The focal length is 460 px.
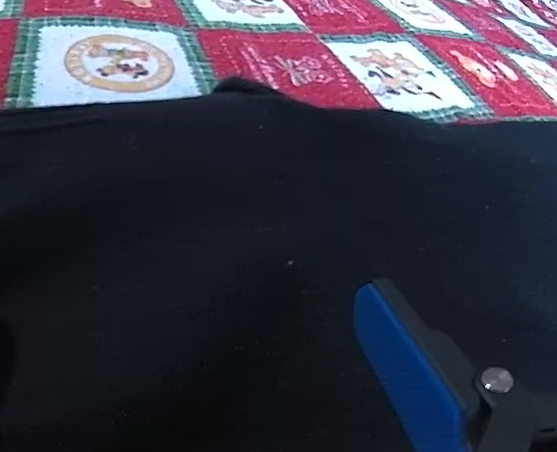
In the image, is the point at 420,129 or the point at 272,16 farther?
the point at 272,16

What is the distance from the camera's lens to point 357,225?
15.4 cm

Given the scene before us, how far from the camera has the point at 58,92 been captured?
16.5 centimetres

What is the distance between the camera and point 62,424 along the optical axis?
9.0cm

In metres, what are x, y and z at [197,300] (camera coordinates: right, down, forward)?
(-0.021, 0.020, 0.121)

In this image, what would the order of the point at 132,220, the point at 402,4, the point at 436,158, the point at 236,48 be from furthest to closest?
the point at 402,4 > the point at 236,48 > the point at 436,158 > the point at 132,220

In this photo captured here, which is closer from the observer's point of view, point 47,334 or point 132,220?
point 47,334

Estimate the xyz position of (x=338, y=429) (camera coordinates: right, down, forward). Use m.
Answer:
(0.018, 0.053, 0.113)

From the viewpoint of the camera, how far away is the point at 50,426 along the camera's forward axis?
88 mm

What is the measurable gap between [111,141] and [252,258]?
0.057 metres

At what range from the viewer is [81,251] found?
0.118 meters

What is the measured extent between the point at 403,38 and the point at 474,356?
24.5 centimetres

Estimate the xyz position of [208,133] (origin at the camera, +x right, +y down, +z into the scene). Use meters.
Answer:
(-0.023, -0.031, 0.151)

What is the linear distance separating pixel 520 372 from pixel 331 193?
0.313ft

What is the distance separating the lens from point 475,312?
15.0 cm

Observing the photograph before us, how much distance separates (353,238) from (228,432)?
0.074 metres

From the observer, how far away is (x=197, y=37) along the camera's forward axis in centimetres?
23.5

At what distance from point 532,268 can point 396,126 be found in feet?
0.274

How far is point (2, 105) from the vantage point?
151mm

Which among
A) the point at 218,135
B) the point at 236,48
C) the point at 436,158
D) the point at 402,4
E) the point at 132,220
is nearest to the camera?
the point at 132,220

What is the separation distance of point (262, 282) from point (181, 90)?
0.345 ft

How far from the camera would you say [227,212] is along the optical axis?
0.141m

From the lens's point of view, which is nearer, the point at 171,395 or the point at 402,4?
the point at 171,395
